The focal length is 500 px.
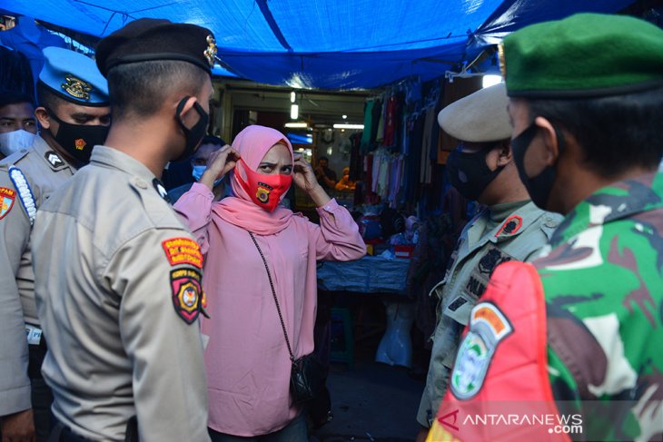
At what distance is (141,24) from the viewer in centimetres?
143

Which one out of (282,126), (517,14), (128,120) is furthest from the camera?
(282,126)

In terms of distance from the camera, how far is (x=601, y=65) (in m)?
0.83

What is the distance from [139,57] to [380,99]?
725cm

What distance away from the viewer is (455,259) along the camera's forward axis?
216cm

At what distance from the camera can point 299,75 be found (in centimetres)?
646

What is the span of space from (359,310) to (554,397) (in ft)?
17.1

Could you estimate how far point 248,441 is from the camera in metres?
2.15

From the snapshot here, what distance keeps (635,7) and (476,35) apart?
142 centimetres

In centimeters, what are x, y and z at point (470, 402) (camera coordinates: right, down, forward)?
(22, 29, 79)

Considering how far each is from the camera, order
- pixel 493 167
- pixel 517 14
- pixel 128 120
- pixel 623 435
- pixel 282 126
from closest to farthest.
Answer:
pixel 623 435
pixel 128 120
pixel 493 167
pixel 517 14
pixel 282 126

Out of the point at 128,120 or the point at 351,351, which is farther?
the point at 351,351

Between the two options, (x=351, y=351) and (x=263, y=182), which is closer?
(x=263, y=182)

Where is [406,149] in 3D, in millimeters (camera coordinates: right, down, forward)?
(1015, -972, 6820)

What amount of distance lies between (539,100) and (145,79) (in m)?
1.00

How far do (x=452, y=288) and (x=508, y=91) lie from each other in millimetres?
1124

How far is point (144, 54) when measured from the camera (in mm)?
1374

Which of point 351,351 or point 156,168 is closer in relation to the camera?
point 156,168

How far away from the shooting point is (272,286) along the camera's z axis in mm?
2273

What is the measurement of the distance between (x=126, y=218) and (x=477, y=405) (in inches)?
35.4

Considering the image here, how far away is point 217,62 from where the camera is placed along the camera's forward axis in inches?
237

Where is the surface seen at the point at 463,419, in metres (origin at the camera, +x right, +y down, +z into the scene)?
(0.21, 0.32, 0.80)

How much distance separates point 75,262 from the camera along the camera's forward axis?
3.99ft
